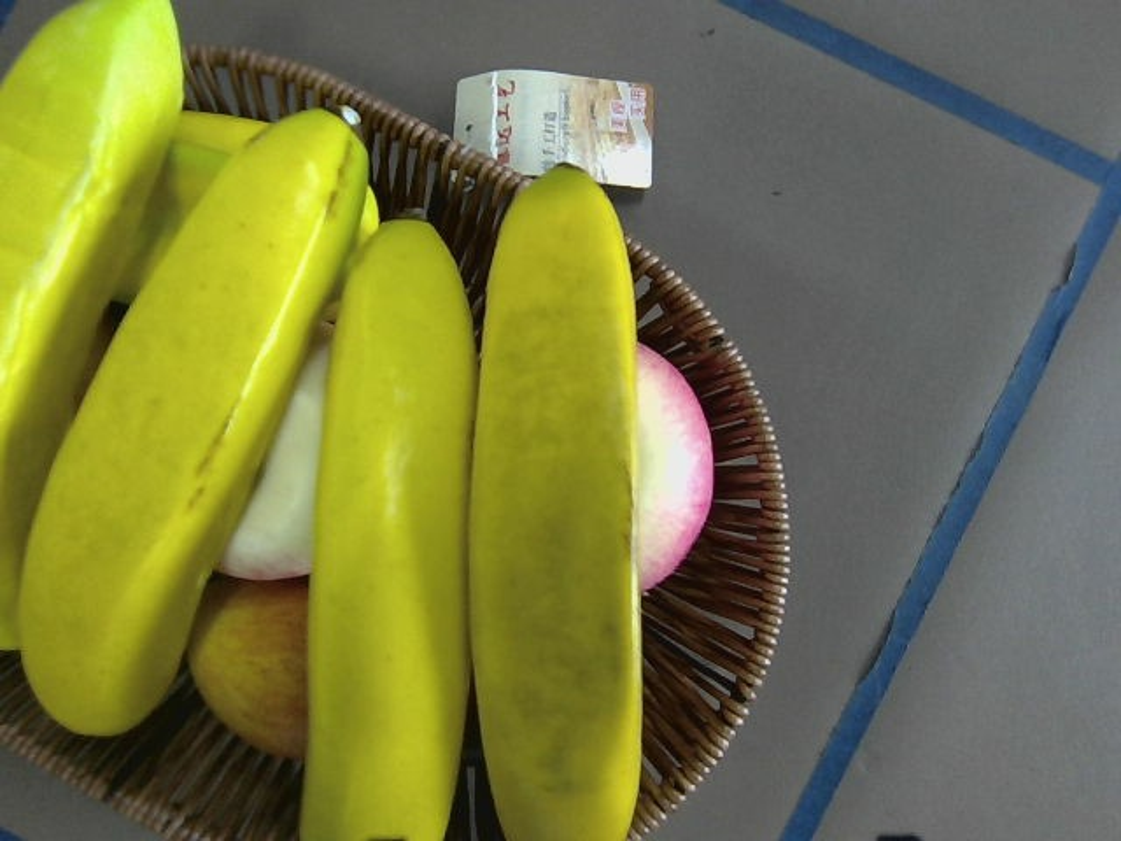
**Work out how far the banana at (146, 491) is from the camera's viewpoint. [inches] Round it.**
Close to 7 inches.

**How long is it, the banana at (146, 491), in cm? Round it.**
around 16 centimetres

